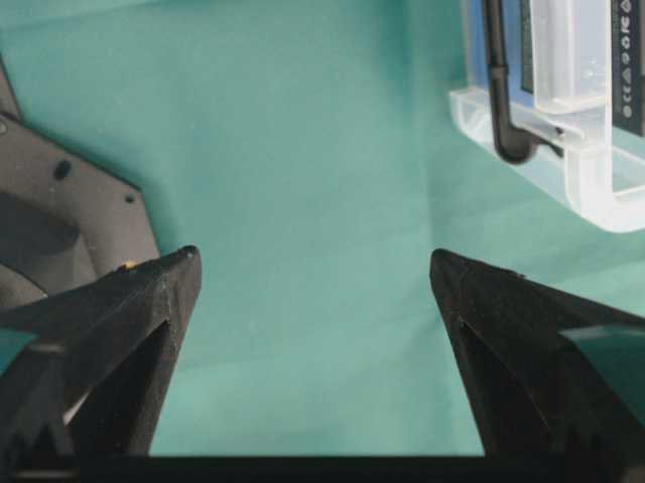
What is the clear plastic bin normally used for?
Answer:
holding and storing small items
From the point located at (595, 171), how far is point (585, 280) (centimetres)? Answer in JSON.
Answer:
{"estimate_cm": 23.7}
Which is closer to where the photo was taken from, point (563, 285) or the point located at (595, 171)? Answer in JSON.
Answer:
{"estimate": "point located at (595, 171)"}
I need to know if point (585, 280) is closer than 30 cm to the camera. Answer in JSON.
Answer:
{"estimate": false}
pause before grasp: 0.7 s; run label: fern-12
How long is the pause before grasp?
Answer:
The pause before grasp is 0.7 s.
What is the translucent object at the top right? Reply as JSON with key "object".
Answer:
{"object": "plastic container"}
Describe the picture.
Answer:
Two dark gripper fingers reach over a creased green surface, with a translucent container of items at the top right and a dark grey object at the left.
